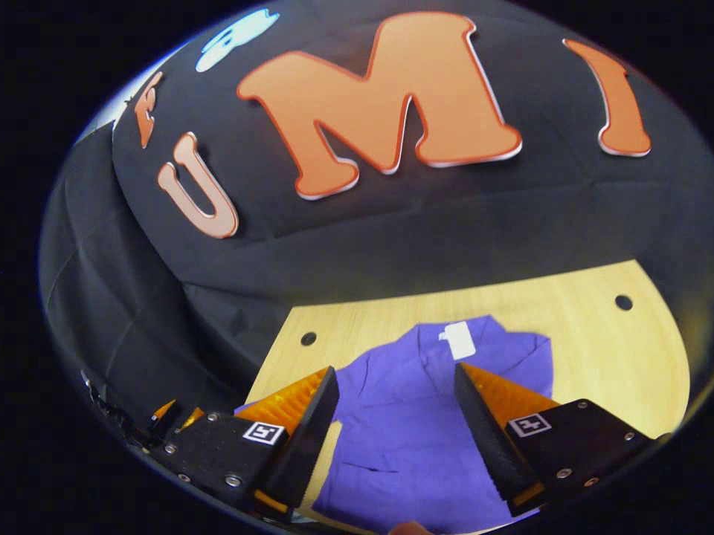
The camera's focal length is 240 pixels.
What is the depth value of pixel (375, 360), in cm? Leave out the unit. 48.6
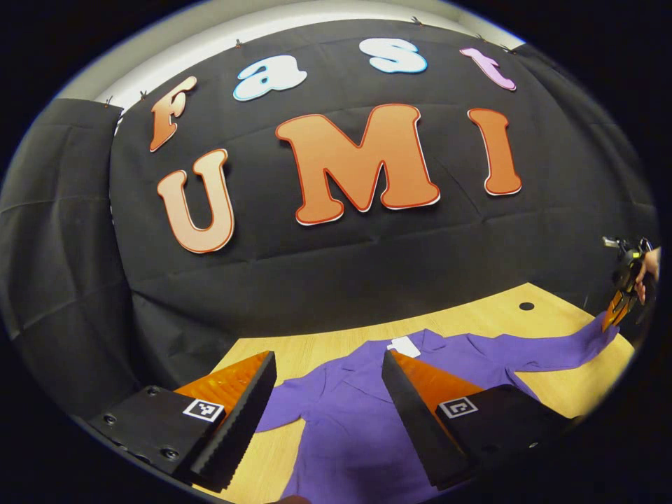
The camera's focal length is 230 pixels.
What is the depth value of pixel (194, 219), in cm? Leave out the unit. 59.0
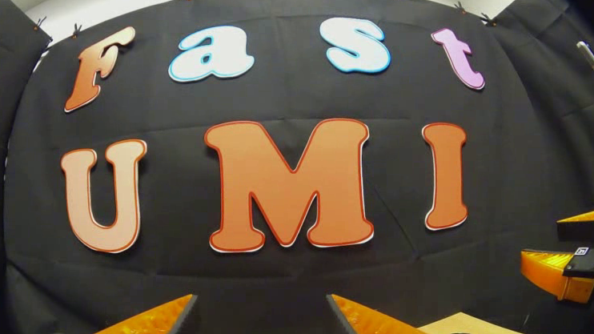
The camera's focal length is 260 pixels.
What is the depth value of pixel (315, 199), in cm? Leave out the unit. 58.3
